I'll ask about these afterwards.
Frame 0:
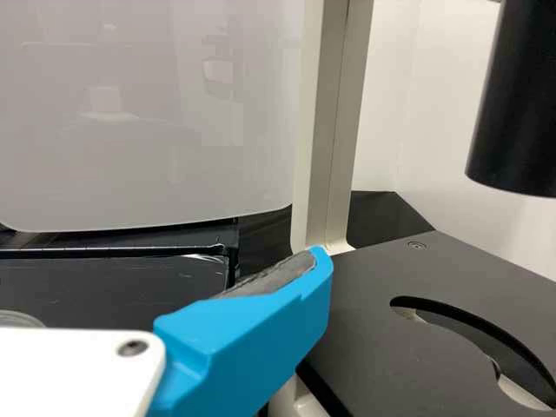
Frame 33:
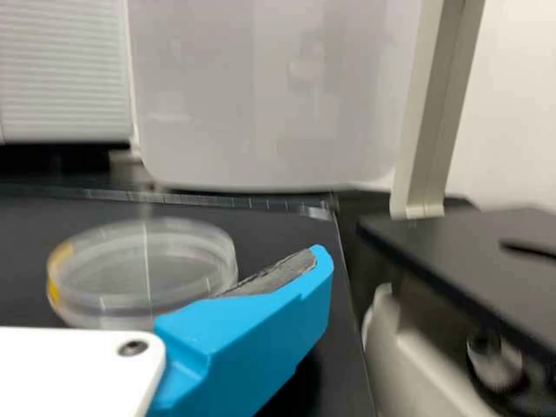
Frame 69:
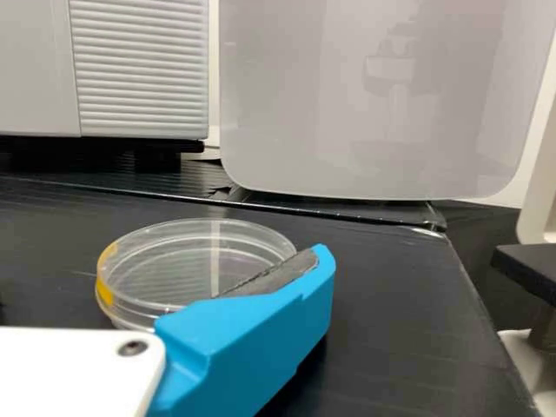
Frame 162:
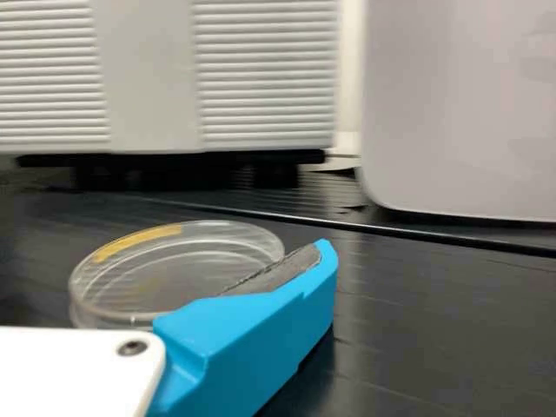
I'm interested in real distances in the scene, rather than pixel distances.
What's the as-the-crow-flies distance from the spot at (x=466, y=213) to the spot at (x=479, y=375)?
11.6 centimeters.
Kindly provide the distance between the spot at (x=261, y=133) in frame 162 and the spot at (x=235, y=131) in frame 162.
1.9 centimeters.
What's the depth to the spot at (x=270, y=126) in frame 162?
28.2 centimeters.
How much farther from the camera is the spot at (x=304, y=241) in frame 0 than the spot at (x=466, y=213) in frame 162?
8.5 centimeters.
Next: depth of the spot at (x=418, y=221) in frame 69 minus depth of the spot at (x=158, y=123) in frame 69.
-8.2 centimeters.
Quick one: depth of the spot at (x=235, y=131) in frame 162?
28.2 centimeters.
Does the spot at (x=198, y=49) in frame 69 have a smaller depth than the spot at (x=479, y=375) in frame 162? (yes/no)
No.
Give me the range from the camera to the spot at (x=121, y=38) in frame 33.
36.8 centimeters.
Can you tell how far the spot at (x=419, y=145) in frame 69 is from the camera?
28.8 centimeters.
